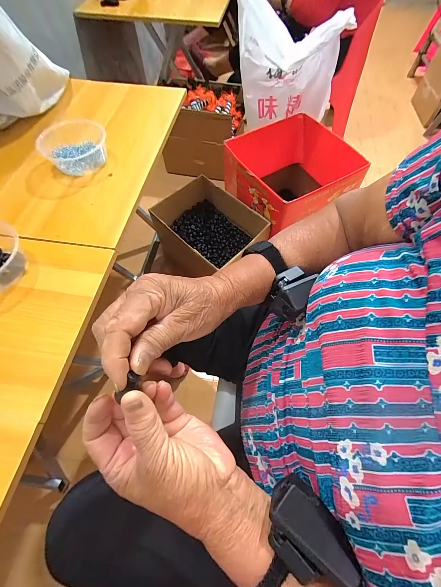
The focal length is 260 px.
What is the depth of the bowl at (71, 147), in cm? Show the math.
Edge pixels: (36, 147), (106, 147)
Real size ≈ 15.7 cm
Size in pixels = 106 − 36 = 70 px
Depth = focal length × real size ÷ size in pixels = 260 × 15.7 ÷ 70 = 58.3 cm
